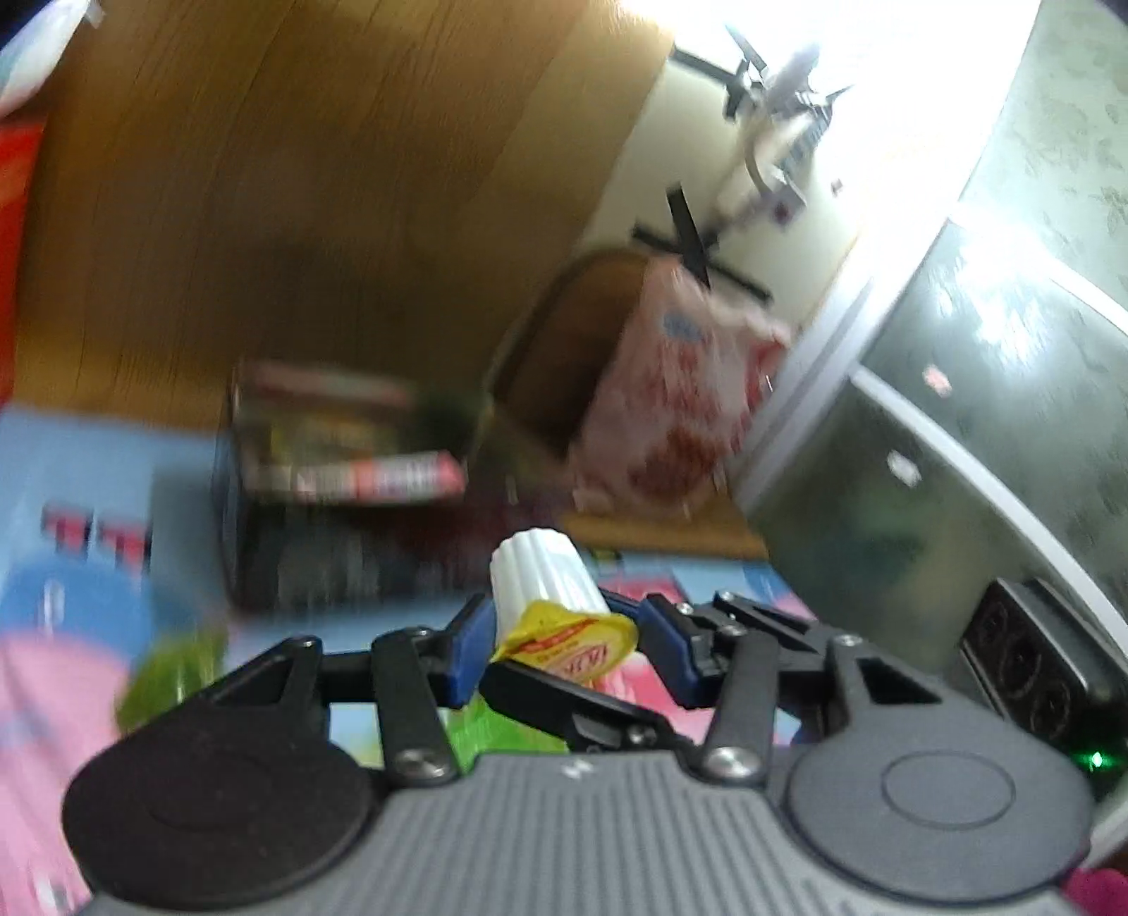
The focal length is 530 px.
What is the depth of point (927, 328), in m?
0.525
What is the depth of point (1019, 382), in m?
0.436
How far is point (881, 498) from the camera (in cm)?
57.2
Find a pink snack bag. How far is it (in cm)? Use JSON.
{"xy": [679, 392], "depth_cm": 44.3}
